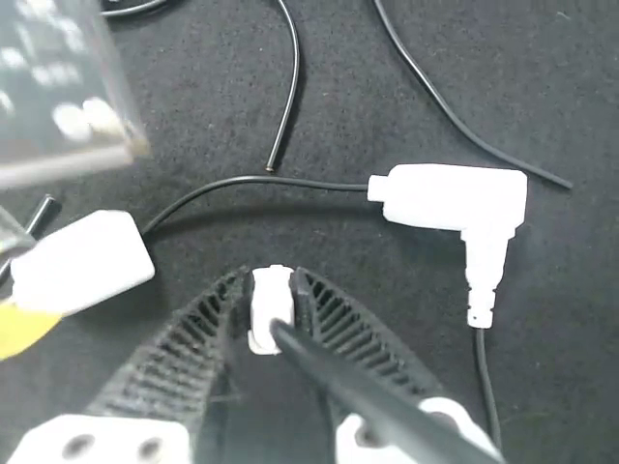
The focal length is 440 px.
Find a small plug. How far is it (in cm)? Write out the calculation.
Position in the image: (268, 311)
Edge pixels: (250, 309), (293, 309)
Size in the image = 293 - 250 = 43 px
Real size ~ 1.2 cm
Distance = focal length * real size / size in the image = 440 * 1.2 / 43 = 12.3 cm
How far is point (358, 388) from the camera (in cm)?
8.3
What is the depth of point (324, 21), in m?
0.21
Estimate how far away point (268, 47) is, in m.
0.21
